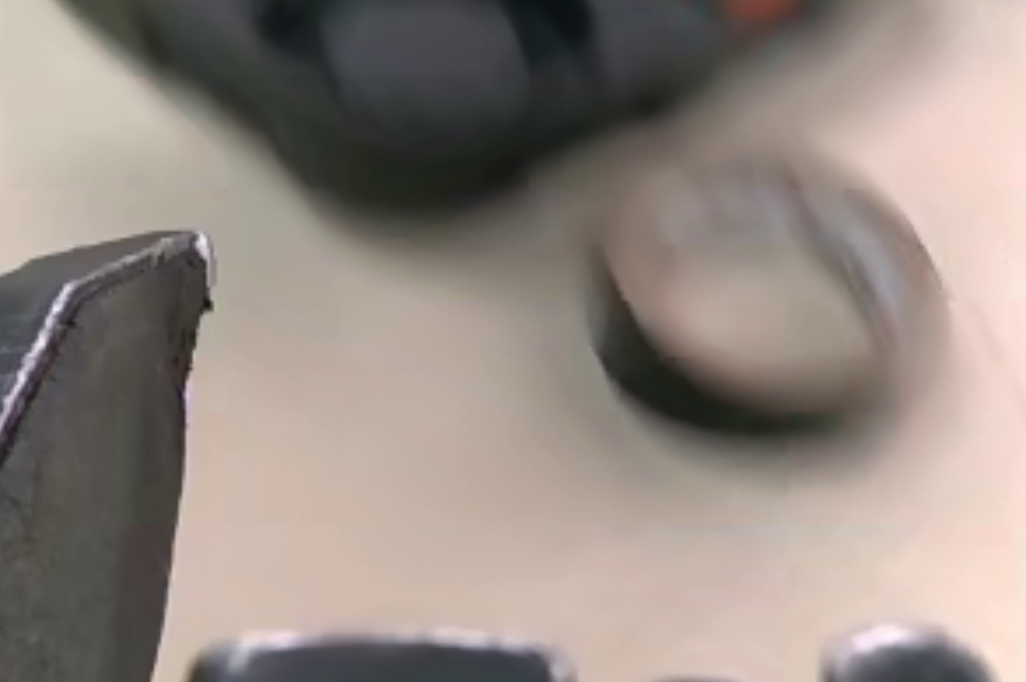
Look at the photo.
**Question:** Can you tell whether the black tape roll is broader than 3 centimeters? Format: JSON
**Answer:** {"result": true}

